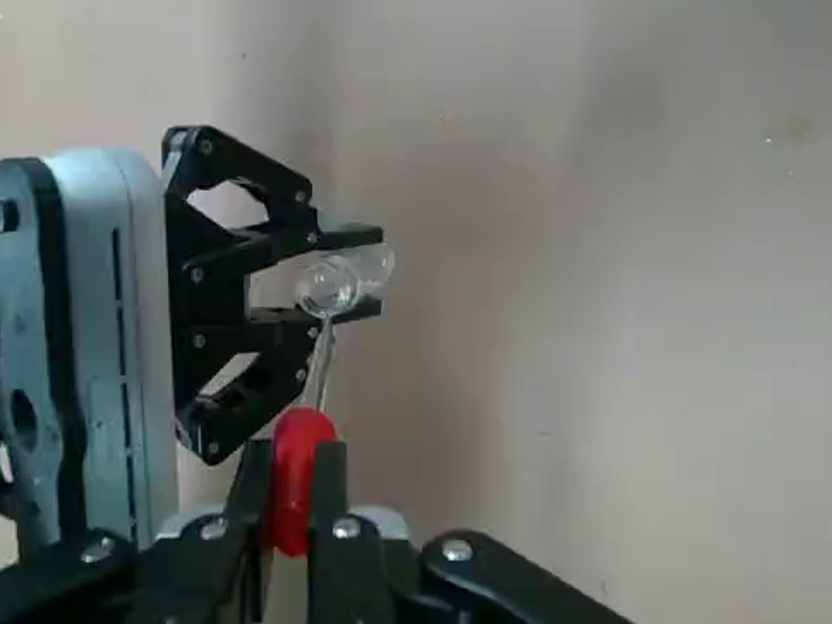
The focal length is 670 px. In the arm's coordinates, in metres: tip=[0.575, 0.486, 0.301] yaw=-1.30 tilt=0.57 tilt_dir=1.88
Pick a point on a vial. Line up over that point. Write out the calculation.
Vial: pixel (330, 283)
Going straight down, the gripper lands at: (582, 274)
Error right in the picture ≈ -0.068 m
Error up in the picture ≈ 0.018 m
Picture right, in the arm's axes = (cos(yaw), sin(yaw)) = (cos(-1.30), sin(-1.30)) = (0.267, -0.964)
Picture up, in the arm's axes = (-sin(yaw), cos(yaw)) = (0.964, 0.267)
Move = error right · picture right + error up · picture up = -0.068 · (0.267, -0.964) + 0.018 · (0.964, 0.267) = (-0.001, 0.070) m
Goal = tip + move = (0.575, 0.486) + (-0.001, 0.070) = (0.574, 0.556) m
Length of the move = √((-0.001)² + 0.070²) = 0.070 m
Already lined up (within 0.02 m)? 0.070 ≥ 0.02, so no
